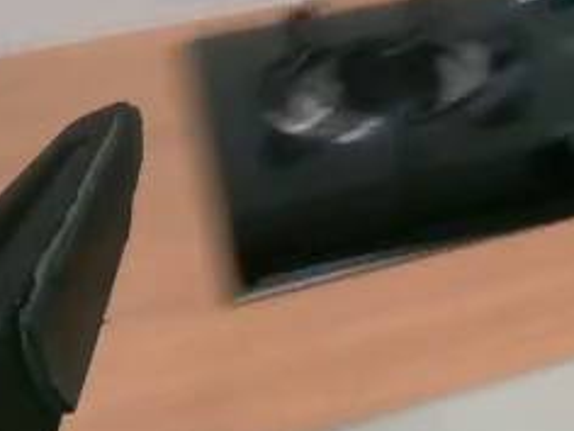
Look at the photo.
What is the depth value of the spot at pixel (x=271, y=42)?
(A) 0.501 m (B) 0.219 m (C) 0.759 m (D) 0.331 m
(C)
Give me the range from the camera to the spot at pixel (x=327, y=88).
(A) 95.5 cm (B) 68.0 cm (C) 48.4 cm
(B)
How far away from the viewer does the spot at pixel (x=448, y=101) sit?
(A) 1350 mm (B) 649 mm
(B)
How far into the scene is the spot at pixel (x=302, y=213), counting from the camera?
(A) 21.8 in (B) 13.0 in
(A)
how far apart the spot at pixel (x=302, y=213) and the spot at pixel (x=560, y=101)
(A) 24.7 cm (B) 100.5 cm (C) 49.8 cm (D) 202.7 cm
(A)
